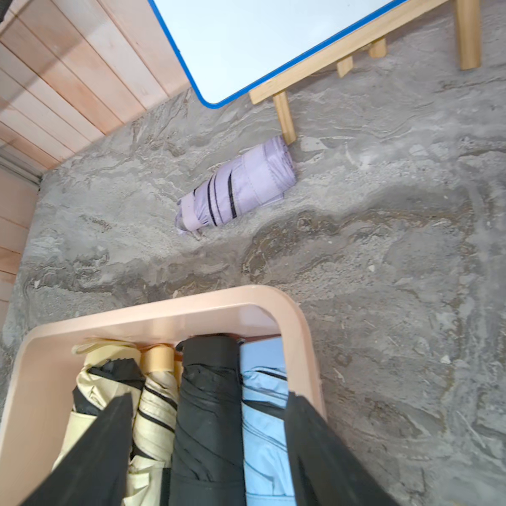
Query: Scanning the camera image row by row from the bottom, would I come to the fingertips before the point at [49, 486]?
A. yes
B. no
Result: B. no
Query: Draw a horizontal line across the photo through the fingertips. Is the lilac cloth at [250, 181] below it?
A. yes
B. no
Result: B. no
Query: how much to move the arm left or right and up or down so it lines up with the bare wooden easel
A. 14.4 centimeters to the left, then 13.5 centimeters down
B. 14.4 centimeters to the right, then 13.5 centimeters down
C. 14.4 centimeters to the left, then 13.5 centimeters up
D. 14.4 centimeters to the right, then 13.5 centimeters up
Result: D. 14.4 centimeters to the right, then 13.5 centimeters up
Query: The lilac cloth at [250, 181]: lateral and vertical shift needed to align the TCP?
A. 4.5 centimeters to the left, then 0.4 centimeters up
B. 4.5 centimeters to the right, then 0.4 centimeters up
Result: B. 4.5 centimeters to the right, then 0.4 centimeters up
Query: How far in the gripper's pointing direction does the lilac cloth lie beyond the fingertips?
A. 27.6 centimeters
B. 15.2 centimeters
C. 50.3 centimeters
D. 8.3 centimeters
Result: A. 27.6 centimeters
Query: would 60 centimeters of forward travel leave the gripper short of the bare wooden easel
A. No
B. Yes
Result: A. No
